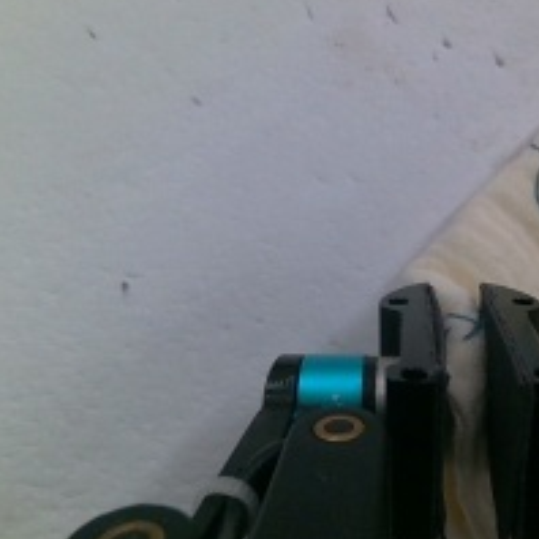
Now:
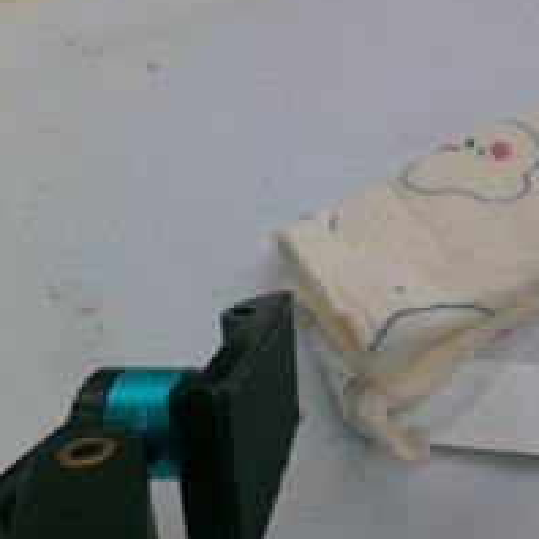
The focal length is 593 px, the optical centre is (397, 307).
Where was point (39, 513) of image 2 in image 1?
on the gripper
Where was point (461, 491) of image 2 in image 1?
[273, 332]
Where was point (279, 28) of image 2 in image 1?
out of view
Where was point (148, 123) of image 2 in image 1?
out of view
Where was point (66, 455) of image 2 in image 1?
on the gripper
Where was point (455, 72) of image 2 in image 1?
out of view
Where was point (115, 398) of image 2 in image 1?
on the gripper
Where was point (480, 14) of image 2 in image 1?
out of view
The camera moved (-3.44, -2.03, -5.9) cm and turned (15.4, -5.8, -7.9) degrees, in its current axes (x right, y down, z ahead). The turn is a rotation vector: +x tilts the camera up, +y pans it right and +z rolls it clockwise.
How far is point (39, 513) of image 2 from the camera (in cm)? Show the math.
In image 1: it moves with the camera, so can't triangulate
Depth by eye ≈ 5.8 cm
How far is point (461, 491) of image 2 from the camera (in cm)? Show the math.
In image 1: (273, 332)
Lens distortion: small
Corrected for the turn = (273, 332) rotated by (-15.4, 5.8, 7.9) degrees = (317, 481)
Shift in x = 317 − 461 = -144 px
Pixels from centre = 317 − 397 = -80 px
Depth = (focal length × move right − pixels from centre × move ahead) ÷ shift = (593 × (-3.44) − (-80) × (-5.9)) ÷ (-144) = (-2039.92 − 472) ÷ (-144) = -2511.92 ÷ (-144) = 17.4 cm
